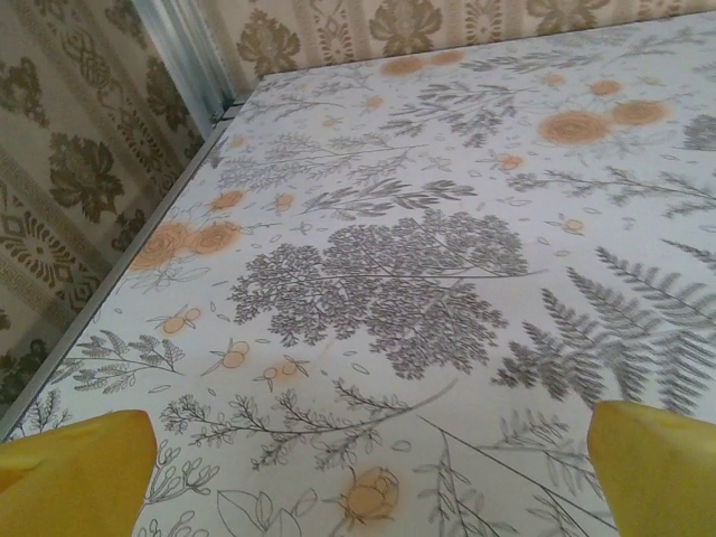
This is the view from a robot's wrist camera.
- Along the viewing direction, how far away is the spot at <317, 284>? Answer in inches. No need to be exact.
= 9
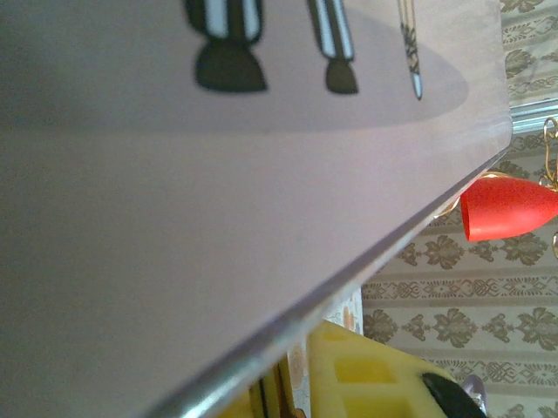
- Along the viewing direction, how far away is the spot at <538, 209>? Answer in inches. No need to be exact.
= 16
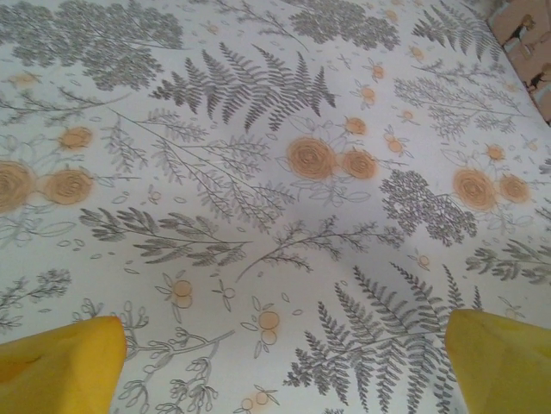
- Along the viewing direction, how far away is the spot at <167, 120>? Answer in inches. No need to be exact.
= 10
